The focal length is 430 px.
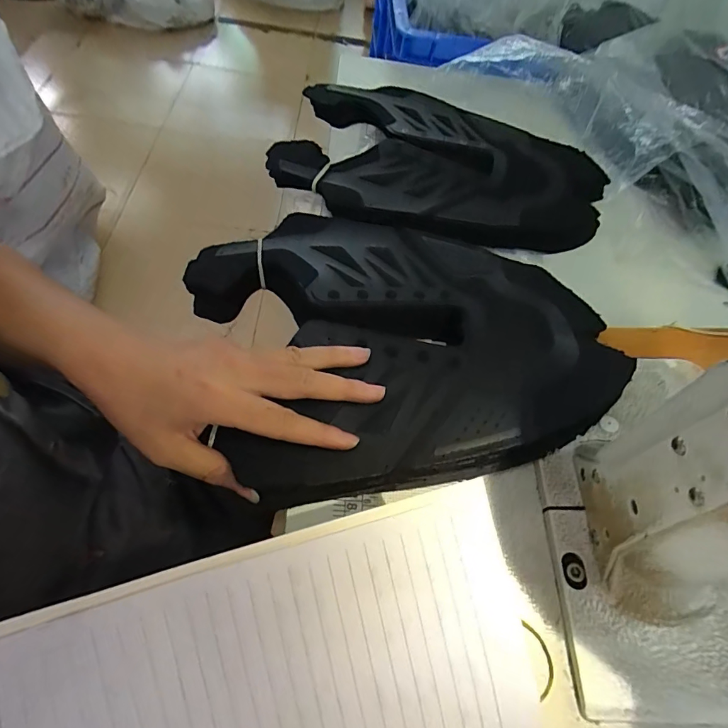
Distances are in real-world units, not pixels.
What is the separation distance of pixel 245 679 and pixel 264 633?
0.019 metres

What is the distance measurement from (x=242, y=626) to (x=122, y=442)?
0.829 feet

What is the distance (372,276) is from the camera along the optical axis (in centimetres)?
31.5

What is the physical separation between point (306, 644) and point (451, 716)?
0.069 m

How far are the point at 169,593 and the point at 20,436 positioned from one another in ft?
0.426

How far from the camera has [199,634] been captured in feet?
0.545

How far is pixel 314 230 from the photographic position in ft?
1.150

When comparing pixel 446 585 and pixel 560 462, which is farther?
pixel 560 462

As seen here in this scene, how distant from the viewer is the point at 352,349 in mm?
267

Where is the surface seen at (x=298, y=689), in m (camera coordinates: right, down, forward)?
(-0.027, 0.132, 0.173)

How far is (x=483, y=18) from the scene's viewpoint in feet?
2.097

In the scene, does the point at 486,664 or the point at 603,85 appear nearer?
the point at 486,664

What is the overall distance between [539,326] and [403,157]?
0.221 metres

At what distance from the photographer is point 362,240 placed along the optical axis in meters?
0.340

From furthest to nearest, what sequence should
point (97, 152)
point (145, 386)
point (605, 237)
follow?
point (97, 152) > point (605, 237) > point (145, 386)

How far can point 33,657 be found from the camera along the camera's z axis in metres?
0.152

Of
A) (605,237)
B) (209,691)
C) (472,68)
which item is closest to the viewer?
(209,691)

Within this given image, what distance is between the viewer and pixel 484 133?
45.1 cm

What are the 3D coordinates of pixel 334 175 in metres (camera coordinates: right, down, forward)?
(-0.028, -0.174, 0.395)

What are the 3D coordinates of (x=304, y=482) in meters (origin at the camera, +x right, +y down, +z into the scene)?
(-0.034, 0.067, 0.241)

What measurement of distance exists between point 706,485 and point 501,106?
1.464 feet

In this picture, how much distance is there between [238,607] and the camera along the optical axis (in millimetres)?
169

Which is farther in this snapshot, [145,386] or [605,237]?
[605,237]
